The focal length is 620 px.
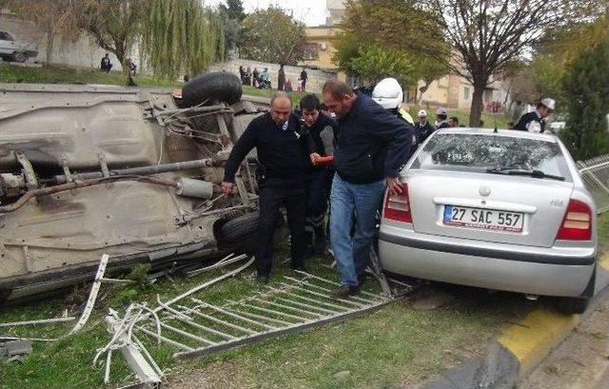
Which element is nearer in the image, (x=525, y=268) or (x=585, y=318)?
(x=525, y=268)

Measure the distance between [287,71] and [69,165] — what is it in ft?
121

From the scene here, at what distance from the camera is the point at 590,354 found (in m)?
4.34

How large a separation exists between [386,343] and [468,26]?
27.5 ft

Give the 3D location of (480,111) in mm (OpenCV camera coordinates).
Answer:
(3696, -1743, 12984)

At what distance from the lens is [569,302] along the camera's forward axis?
4.51 m

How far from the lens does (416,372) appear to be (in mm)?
3463

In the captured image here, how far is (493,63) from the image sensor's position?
38.0ft

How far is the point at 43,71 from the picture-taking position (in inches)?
1016

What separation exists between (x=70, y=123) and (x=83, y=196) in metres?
0.74

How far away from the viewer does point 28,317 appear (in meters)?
4.38

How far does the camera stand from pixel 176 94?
6230mm

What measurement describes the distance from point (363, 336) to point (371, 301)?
76 centimetres

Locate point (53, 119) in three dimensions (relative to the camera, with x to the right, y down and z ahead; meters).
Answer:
(-2.05, -0.61, 5.04)

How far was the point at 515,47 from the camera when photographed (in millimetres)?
11406

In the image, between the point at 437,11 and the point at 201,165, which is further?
the point at 437,11

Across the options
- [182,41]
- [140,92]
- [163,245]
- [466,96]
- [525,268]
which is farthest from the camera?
[466,96]

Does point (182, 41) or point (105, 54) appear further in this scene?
point (105, 54)

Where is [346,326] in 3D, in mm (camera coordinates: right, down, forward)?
(281, 879, 4098)

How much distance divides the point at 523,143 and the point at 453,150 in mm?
610

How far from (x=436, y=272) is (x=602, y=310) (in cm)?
203

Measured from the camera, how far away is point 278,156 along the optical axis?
506 centimetres

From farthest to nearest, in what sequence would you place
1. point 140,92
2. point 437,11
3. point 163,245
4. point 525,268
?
point 437,11 → point 140,92 → point 163,245 → point 525,268
